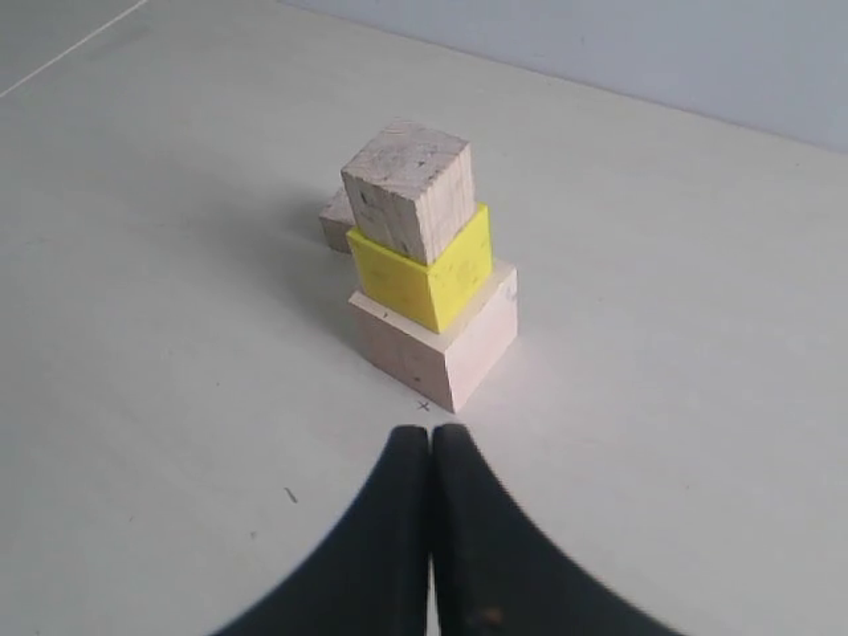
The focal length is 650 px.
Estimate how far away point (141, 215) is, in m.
0.63
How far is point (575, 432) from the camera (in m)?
0.44
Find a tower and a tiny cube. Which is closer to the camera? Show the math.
Tower: pixel (431, 278), depth ~ 36.1 cm
Tiny cube: pixel (334, 219), depth ~ 53.5 cm
Depths: 36.1 < 53.5
Closer to the camera: tower
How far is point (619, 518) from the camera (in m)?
0.40
